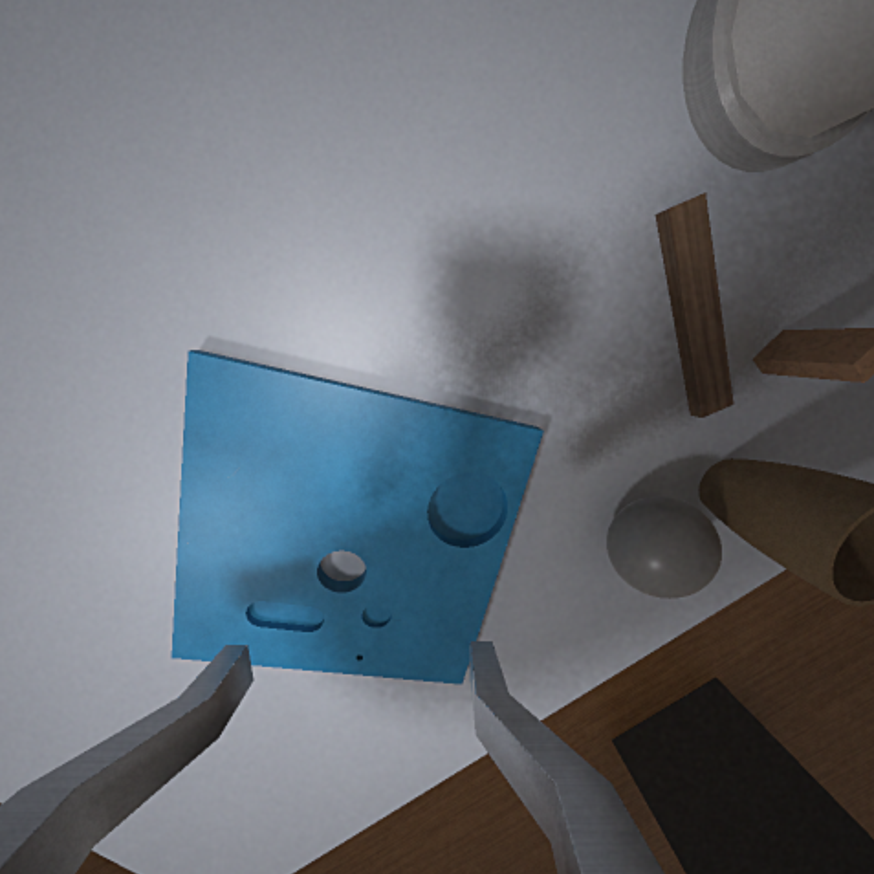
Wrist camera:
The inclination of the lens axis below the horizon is 75 degrees.
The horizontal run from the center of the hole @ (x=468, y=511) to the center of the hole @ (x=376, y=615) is 8.3 cm.
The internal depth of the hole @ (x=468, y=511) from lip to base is 0.9 cm.
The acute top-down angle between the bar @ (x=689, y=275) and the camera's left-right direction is 68 degrees.
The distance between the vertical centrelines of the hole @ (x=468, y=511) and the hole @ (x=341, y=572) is 7.8 cm.
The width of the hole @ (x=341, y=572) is 2.7 cm.
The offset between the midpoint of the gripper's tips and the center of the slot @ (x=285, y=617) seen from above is 6.4 cm.
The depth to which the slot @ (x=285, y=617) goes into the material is 0.5 cm.
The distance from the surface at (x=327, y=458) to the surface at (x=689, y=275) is 20.0 cm.
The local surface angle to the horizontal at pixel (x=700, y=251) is 0 degrees.
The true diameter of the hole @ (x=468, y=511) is 4.5 cm.
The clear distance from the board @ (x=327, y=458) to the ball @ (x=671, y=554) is 5.3 cm.
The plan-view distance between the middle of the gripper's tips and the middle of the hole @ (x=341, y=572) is 2.2 cm.
